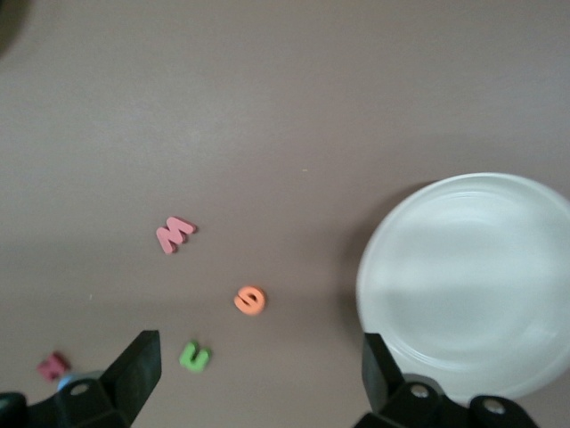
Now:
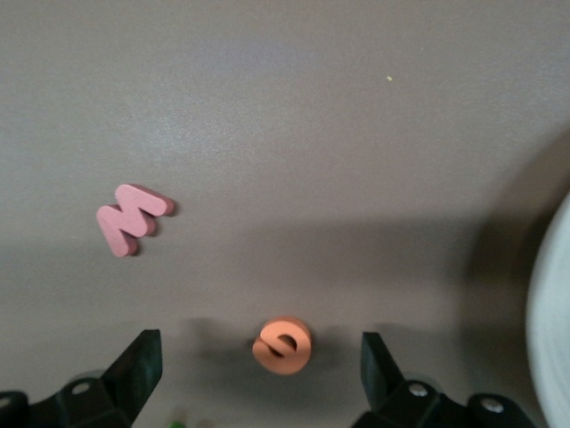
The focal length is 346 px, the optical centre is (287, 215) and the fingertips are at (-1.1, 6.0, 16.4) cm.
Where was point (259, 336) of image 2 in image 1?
[238, 294]
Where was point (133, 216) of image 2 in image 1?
[175, 233]
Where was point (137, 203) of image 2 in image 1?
[177, 227]
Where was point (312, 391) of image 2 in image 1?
[265, 322]
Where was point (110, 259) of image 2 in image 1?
[161, 254]
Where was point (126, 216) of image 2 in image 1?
[172, 233]
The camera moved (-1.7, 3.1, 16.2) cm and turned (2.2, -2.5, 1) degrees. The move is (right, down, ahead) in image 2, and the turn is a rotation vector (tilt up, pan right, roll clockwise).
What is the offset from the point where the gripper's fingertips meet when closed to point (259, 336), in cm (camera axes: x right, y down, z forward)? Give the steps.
Match in image 1: (238, 294)
Lens distortion: small
With the camera's turn undone = (238, 294) rotated by (-2.2, 2.5, -1) degrees = (254, 308)
Disparity in y = 308 - 336 = -28 px
Pixels from centre = 308 - 215 = 93 px
Depth = (focal length × move down - pixels from centre × move ahead) / disparity = (346 × 3.1 - 93 × 16.2) / (-28) = (1072.6 - 1506.6) / (-28) = -434 / (-28) = 15.5 cm
Right of the camera = (x - centre x) × depth / focal length = (259 - 287) × 15.5 / 346 = -1.3 cm
Down from the camera = (y - centre y) × depth / focal length = (336 - 215) × 15.5 / 346 = 5.4 cm
Offset = (right, down, depth) - fingertips = (-1.3, 5.4, 15.5) - (-1.1, 6.0, 16.4) = (-0.2, -0.6, -0.9) cm
Is that point where the fingertips would close? yes
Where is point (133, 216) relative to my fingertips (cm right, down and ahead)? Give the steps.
Match in image 1: (175, 233)
Lens distortion: small
With the camera's turn undone = (175, 233) rotated by (-2.2, 2.5, -1) degrees = (192, 248)
Disparity in x = 192 - 133 = 59 px
Pixels from centre = 192 - 287 = -95 px
Depth = (focal length × move right - pixels from centre × move ahead) / disparity = (346 × (-1.7) - (-95) × 16.2) / 59 = (-588.2 - (-1539)) / 59 = 950.8 / 59 = 16.1 cm
Right of the camera = (x - centre x) × depth / focal length = (133 - 287) × 16.1 / 346 = -7.2 cm
Down from the camera = (y - centre y) × depth / focal length = (216 - 215) × 16.1 / 346 = 0.0 cm
Offset = (right, down, depth) - fingertips = (-7.2, 0.0, 16.1) - (-1.1, 6.0, 16.4) = (-6.1, -6.0, -0.3) cm
Is that point where the fingertips would close? no
